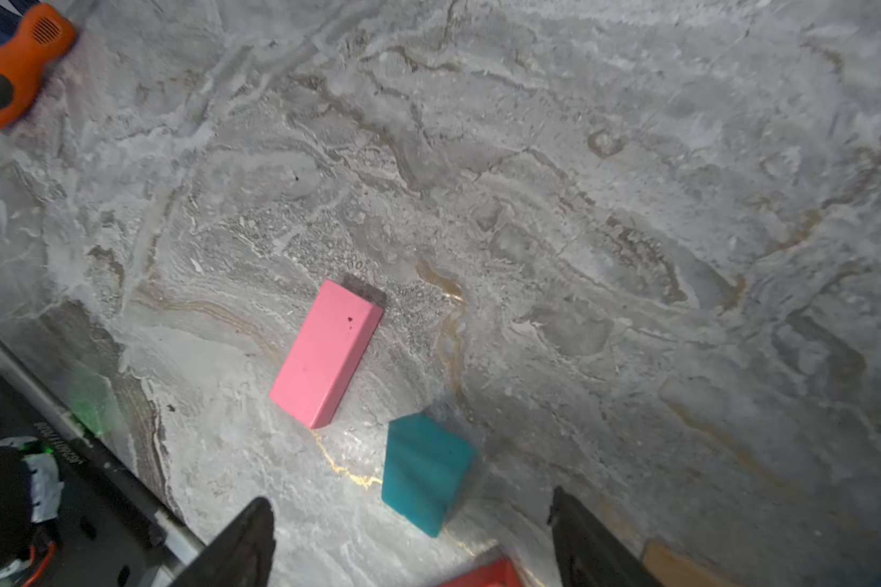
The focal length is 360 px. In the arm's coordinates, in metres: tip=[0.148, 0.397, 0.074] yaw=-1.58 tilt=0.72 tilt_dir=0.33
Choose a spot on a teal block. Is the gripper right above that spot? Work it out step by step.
Teal block: pixel (430, 457)
Where the gripper would land: (453, 478)
Error right in the picture ≈ -0.009 m
Error up in the picture ≈ 0.006 m
Picture right, in the arm's axes = (cos(yaw), sin(yaw)) = (cos(-1.58), sin(-1.58)) = (-0.009, -1.000)
Picture up, in the arm's axes = (-sin(yaw), cos(yaw)) = (1.000, -0.009)
Move = error right * picture right + error up * picture up = -0.009 * (-0.009, -1.000) + 0.006 * (1.000, -0.009) = (0.006, 0.009) m
Goal = tip + move = (0.148, 0.397) + (0.006, 0.009) = (0.154, 0.406) m
Length of the move = sqrt(0.006^2 + 0.009^2) = 0.011 m
Lined up (within 0.02 m)? 0.011 < 0.02, so yes
